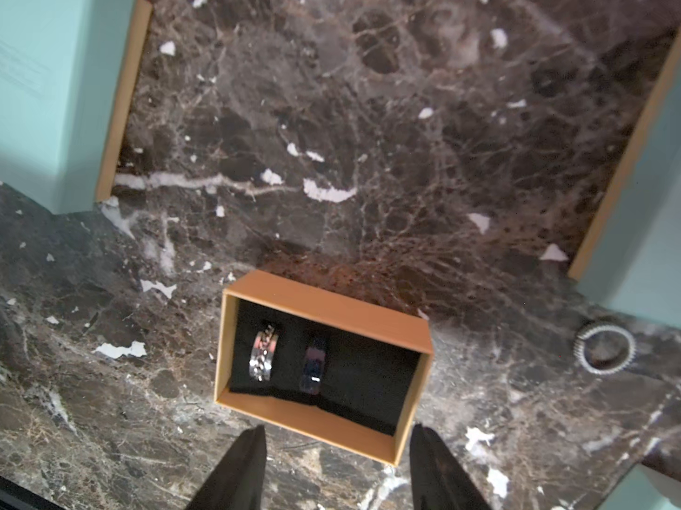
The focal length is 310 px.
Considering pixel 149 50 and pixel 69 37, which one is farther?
pixel 149 50

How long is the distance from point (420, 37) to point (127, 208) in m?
0.137

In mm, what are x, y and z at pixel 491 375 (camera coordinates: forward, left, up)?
(130, -63, -47)

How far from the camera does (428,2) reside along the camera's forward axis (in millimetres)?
105

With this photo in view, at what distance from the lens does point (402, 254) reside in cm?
12.5

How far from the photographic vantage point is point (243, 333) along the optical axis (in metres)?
0.126

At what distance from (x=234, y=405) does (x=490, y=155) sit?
0.432ft

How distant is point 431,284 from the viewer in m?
0.125

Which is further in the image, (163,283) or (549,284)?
(163,283)

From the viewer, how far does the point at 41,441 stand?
19.0 cm

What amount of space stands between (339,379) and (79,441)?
179 mm

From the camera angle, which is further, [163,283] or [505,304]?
[163,283]

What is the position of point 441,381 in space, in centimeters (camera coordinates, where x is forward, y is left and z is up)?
(13.4, -4.3, -5.1)

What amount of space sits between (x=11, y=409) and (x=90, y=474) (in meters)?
0.062

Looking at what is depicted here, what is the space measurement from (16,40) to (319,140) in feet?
0.335

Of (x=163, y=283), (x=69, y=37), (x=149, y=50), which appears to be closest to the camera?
(x=69, y=37)

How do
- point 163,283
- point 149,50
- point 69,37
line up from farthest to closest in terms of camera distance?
point 163,283, point 149,50, point 69,37

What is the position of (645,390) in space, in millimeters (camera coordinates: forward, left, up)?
(121, -117, -49)

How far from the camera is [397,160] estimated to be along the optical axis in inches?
4.62

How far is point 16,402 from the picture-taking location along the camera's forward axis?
18.5cm

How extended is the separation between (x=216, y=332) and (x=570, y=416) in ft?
0.516

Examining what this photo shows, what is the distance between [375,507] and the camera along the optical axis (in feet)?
0.512

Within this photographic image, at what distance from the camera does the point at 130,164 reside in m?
0.136
